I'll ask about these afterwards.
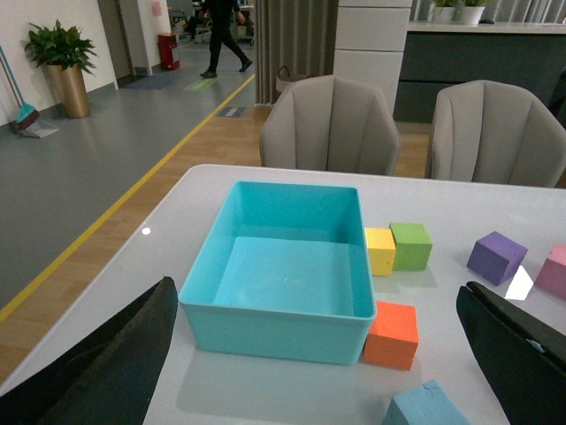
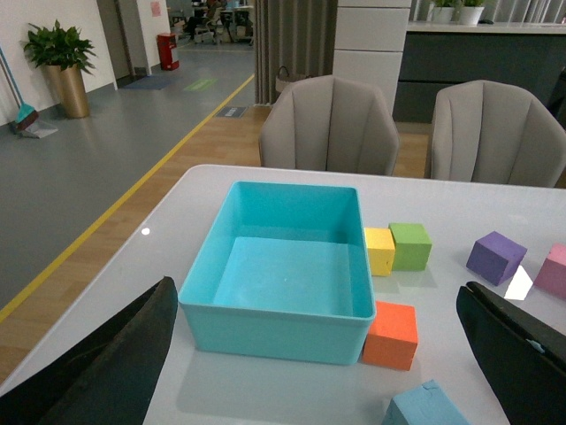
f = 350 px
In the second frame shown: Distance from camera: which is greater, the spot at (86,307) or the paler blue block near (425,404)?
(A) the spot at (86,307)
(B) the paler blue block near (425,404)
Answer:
(A) the spot at (86,307)
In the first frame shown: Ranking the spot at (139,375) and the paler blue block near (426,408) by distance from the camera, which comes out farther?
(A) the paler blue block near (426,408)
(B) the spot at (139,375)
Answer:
(A) the paler blue block near (426,408)
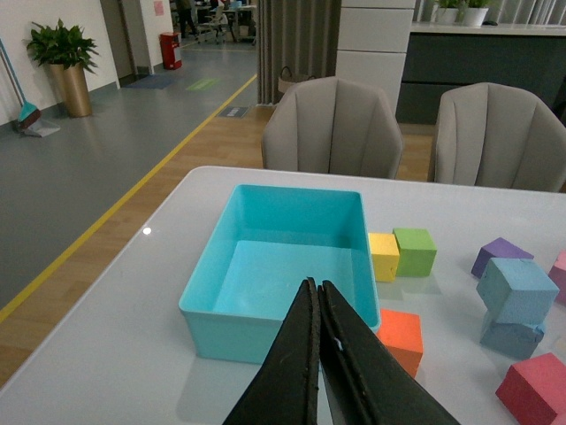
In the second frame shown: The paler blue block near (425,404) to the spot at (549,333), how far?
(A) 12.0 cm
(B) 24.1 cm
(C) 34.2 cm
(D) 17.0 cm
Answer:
(C) 34.2 cm
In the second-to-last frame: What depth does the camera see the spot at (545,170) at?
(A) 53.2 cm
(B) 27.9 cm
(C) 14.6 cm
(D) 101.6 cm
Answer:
(D) 101.6 cm
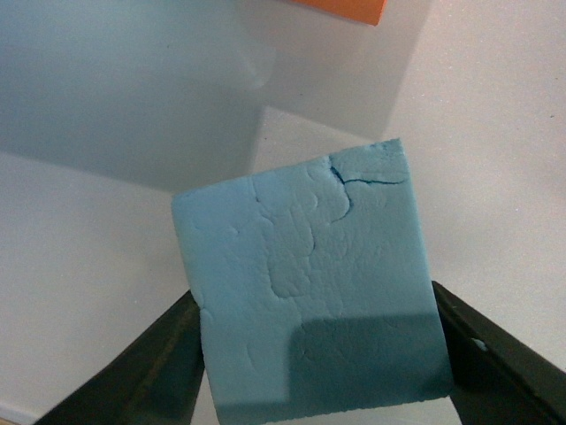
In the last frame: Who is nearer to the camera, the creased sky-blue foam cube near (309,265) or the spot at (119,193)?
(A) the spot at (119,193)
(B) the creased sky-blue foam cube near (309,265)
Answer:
(B) the creased sky-blue foam cube near (309,265)
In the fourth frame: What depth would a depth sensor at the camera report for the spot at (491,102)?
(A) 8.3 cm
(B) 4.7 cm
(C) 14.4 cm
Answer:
(C) 14.4 cm
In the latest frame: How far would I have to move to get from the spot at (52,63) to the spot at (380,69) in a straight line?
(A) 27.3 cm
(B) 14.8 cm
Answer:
(B) 14.8 cm
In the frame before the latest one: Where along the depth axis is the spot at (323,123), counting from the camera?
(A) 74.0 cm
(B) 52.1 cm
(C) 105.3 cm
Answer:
(C) 105.3 cm
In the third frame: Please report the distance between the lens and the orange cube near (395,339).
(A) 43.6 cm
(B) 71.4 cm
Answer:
(A) 43.6 cm
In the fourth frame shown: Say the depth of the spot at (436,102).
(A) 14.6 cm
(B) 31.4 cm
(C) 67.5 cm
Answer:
(A) 14.6 cm
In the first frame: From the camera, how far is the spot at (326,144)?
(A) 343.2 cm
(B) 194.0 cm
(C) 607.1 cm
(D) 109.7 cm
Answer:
(D) 109.7 cm
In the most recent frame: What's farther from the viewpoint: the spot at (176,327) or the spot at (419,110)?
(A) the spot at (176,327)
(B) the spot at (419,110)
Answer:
(B) the spot at (419,110)
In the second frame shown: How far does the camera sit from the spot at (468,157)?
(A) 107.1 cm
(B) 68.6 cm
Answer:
(A) 107.1 cm
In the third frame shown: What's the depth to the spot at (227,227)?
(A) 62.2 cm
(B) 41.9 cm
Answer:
(A) 62.2 cm
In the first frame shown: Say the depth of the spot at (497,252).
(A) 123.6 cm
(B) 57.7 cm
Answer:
(B) 57.7 cm
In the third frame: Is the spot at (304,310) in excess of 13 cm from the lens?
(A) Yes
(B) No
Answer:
(B) No
